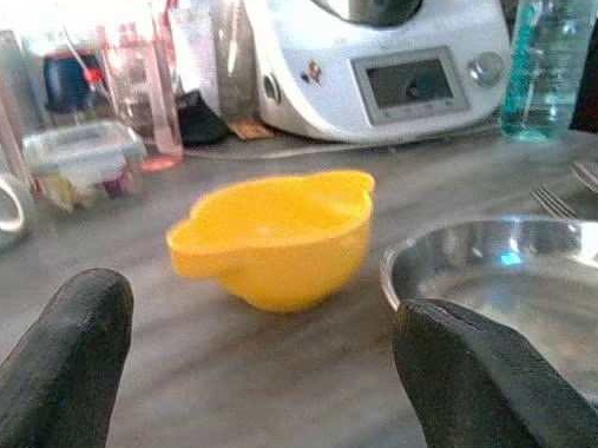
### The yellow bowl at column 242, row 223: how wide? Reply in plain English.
To grasp the yellow bowl at column 242, row 223, the gripper must open about 10.8 centimeters.

